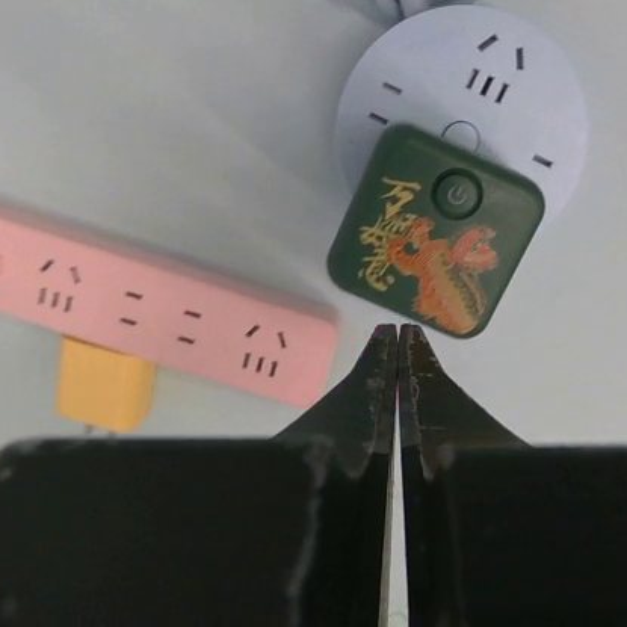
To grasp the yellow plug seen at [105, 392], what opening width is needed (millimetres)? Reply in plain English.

The span of the yellow plug seen at [105, 392] from edge to edge is 43 mm.

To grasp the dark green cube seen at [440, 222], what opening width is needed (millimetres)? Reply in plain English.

The span of the dark green cube seen at [440, 222] from edge to edge is 54 mm.

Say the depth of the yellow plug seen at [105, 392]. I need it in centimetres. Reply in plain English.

The yellow plug seen at [105, 392] is at a depth of 27.8 cm.

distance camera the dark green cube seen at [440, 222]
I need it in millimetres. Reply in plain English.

Looking through the camera, the dark green cube seen at [440, 222] is about 181 mm away.

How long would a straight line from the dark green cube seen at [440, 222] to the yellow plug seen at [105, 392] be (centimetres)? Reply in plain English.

distance from the dark green cube seen at [440, 222] to the yellow plug seen at [105, 392] is roughly 19.5 cm

